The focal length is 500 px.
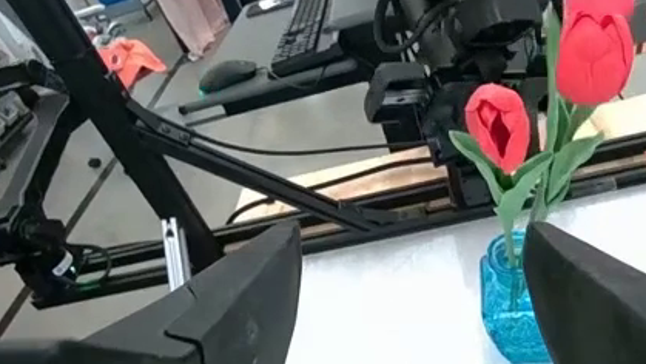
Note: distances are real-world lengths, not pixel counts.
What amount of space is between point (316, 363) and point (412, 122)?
282mm

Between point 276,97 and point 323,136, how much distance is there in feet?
4.804

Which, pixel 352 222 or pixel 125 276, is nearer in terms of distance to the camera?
pixel 352 222

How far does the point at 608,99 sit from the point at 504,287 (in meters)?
0.221

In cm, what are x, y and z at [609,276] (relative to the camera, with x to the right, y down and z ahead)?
(4.5, 1.5, 7.4)

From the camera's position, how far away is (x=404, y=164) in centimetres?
72.4

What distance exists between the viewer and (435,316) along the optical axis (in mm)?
523

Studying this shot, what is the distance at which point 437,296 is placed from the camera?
541 millimetres

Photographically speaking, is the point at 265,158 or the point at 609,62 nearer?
the point at 609,62

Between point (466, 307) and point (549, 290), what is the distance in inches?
17.91

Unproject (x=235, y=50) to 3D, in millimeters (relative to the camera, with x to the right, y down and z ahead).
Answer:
(-204, -311, 1184)

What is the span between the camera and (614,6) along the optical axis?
20.6cm

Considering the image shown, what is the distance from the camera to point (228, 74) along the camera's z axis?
3.357 feet

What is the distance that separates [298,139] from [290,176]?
1785 millimetres

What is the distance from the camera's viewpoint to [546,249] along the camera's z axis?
0.091 metres

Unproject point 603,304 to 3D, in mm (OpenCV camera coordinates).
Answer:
(42, 19, 72)

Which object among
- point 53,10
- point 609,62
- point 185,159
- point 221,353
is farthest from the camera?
point 185,159

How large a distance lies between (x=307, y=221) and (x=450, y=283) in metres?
0.225

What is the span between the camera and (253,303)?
7.6 centimetres

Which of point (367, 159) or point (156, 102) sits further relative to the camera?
point (156, 102)

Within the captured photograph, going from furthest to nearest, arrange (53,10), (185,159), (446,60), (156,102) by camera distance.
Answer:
(156,102) → (185,159) → (53,10) → (446,60)

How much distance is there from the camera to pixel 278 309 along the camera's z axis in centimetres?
8.9

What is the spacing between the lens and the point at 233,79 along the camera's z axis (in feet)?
3.346
